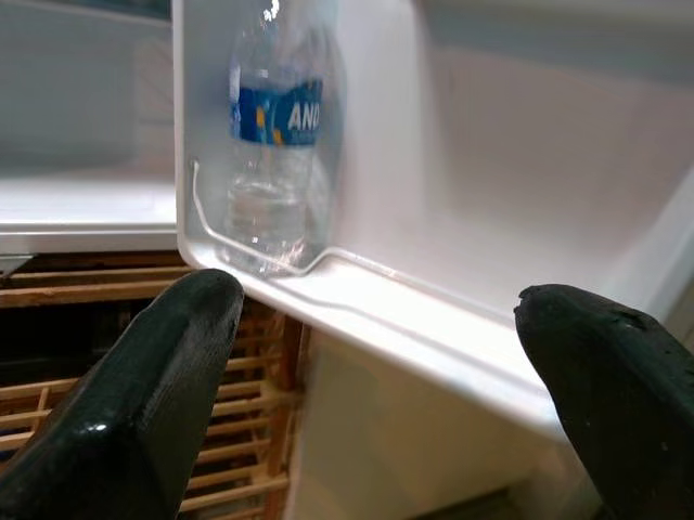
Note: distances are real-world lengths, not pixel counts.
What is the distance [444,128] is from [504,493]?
35.53 inches

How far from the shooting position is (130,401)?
5.7 cm

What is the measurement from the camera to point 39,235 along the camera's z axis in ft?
1.308

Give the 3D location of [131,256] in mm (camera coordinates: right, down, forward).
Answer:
(-217, 1, 439)

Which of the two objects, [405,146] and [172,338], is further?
[405,146]

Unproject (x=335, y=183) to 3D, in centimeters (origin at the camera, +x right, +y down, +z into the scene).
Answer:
(-0.8, -4.6, 28.6)

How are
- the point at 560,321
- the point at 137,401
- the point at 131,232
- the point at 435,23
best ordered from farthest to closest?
the point at 131,232 > the point at 435,23 > the point at 560,321 > the point at 137,401

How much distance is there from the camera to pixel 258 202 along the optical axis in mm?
293

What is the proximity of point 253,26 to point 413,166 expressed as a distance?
4.81 inches

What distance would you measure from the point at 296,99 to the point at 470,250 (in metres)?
0.139

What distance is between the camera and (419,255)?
0.906 feet

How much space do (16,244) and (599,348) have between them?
470mm

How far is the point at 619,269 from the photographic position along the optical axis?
210 millimetres

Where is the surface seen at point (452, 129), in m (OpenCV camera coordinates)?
(0.058, -0.070, 0.244)

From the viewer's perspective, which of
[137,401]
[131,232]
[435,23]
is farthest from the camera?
[131,232]

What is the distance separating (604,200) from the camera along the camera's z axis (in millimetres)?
209

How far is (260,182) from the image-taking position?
28.7 cm

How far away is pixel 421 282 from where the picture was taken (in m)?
0.279

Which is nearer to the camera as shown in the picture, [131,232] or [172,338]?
[172,338]

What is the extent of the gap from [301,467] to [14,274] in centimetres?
40.1

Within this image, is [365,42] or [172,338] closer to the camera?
[172,338]

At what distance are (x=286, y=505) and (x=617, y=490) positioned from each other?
25.19 inches

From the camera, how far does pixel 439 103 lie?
0.798 ft
